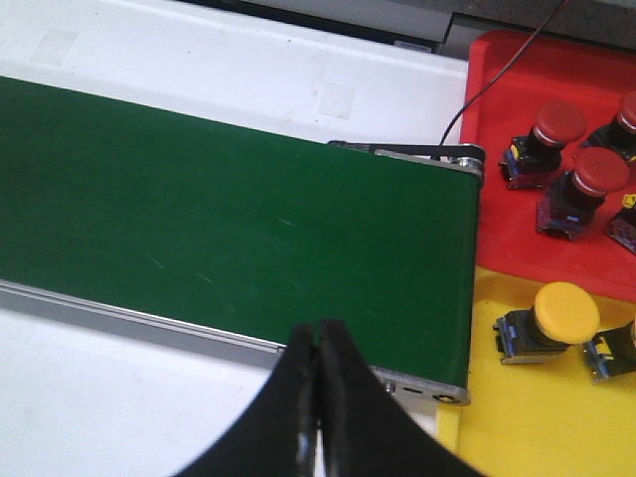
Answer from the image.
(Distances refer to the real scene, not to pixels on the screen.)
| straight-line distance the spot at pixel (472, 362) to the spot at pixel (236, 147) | 22.8 cm |
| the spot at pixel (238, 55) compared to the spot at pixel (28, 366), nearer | the spot at pixel (28, 366) |
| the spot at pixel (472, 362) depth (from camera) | 35.3 cm |
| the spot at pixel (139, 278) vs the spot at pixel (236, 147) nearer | the spot at pixel (139, 278) |
